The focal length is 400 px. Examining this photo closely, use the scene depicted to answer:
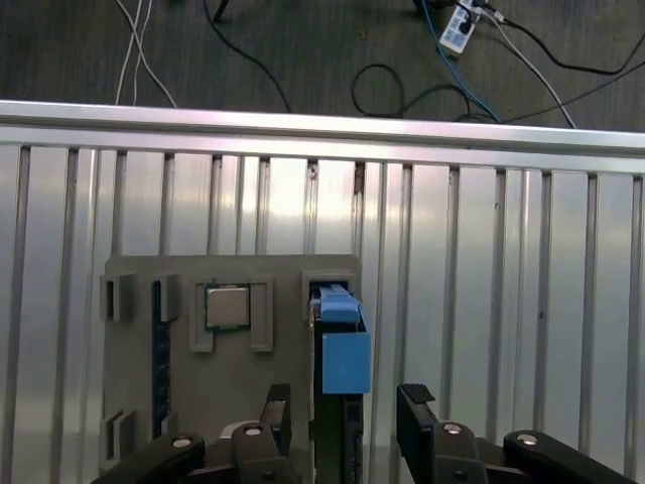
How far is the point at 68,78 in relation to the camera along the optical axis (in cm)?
118.3

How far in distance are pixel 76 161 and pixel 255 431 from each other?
0.318m

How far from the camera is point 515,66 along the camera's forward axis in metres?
1.198

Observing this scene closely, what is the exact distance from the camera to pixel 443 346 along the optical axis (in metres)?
0.335

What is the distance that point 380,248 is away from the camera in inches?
13.26

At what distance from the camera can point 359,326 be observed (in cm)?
17.9

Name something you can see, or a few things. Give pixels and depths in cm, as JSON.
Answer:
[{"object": "square processor chip", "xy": [228, 306], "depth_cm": 31.2}, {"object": "disk", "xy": [338, 348], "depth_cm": 17.3}]

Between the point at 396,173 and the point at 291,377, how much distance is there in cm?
18.8

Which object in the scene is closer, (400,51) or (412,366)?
(412,366)

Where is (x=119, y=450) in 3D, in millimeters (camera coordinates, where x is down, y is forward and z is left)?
(152, 296, 150)

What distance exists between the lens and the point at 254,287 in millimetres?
315

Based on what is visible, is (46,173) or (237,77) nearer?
(46,173)

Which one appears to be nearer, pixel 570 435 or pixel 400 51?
pixel 570 435

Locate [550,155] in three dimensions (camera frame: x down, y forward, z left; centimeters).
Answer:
(-7.7, 33.7, -19.6)

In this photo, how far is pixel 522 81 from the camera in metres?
1.199

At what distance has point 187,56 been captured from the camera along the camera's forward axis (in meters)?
1.184

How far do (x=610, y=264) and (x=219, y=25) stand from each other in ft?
3.983

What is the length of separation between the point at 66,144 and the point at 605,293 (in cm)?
47.3
